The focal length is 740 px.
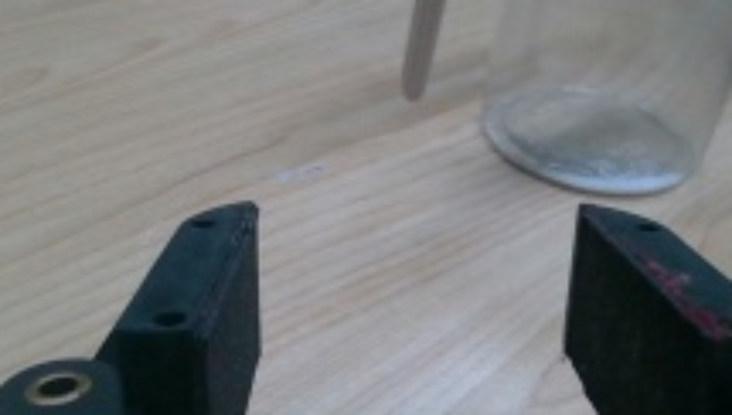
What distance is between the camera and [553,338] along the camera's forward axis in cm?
19.2

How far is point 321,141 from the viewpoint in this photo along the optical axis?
10.23 inches

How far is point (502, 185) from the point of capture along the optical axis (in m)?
0.246

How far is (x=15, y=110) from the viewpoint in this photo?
0.261m

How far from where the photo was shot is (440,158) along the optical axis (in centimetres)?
25.6

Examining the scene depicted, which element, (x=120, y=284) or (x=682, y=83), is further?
(x=682, y=83)

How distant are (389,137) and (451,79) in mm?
54

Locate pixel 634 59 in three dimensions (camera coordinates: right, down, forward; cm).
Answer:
(7.8, -4.3, 21.8)

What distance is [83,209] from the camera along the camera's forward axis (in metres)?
0.220

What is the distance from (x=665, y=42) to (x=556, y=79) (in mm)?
32

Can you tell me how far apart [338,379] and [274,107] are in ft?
0.427

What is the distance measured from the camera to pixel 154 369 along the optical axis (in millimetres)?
70

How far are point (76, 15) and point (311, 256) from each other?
0.192 metres

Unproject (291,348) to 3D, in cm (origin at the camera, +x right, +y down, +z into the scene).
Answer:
(-1.9, 3.5, 18.2)

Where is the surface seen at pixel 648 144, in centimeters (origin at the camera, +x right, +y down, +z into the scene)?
(8.9, -2.0, 23.6)

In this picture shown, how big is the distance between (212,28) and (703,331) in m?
0.288

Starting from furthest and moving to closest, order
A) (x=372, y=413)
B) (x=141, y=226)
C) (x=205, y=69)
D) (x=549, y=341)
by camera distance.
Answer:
(x=205, y=69)
(x=141, y=226)
(x=549, y=341)
(x=372, y=413)

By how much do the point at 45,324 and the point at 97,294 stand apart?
0.050 ft

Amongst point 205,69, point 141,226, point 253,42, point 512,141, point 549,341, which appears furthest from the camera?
point 253,42

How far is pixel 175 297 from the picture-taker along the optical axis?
0.076m

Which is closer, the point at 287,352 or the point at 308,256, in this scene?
the point at 287,352

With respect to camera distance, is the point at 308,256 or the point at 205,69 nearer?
the point at 308,256

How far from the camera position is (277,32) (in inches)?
12.92
